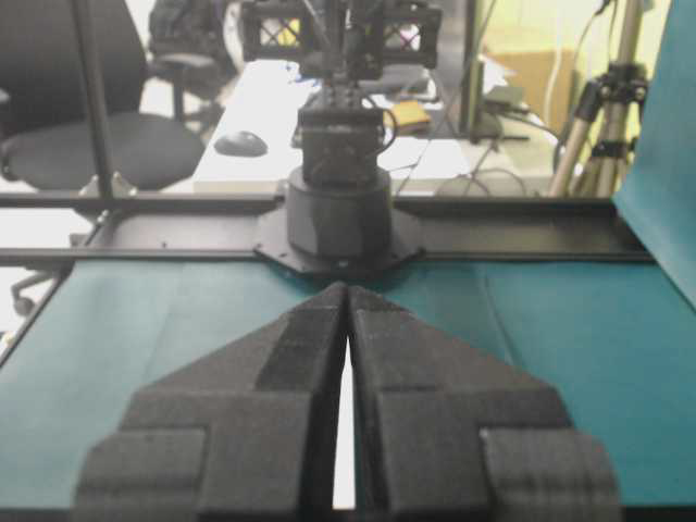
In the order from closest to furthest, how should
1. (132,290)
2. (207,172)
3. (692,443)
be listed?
(692,443)
(132,290)
(207,172)

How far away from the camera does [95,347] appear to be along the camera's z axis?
2.065 ft

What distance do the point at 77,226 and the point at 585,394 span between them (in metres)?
0.609

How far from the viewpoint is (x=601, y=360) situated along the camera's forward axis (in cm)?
62.7

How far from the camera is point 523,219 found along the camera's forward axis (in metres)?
0.879

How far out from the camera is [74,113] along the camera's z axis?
5.889 ft

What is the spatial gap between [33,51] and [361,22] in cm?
132.6

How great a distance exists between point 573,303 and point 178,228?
17.76 inches

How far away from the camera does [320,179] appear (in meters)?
0.725

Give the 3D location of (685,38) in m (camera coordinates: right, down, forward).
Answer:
(0.347, -0.236, 0.715)

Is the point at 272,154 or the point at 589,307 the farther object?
the point at 272,154

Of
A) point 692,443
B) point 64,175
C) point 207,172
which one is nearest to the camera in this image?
point 692,443

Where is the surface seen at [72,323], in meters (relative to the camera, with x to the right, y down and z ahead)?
(-0.254, 0.049, 0.661)

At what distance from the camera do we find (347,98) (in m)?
0.680

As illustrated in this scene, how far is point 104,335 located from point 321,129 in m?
0.281

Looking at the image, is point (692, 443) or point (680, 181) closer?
point (692, 443)

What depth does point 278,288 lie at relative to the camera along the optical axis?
723 mm

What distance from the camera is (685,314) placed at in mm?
697

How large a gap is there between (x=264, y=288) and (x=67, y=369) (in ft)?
0.677

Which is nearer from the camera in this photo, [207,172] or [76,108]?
[207,172]

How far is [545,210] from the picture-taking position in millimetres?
893

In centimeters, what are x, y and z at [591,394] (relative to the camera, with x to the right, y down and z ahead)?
(20.6, 10.2, 58.7)

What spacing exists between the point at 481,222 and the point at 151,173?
2.612 feet
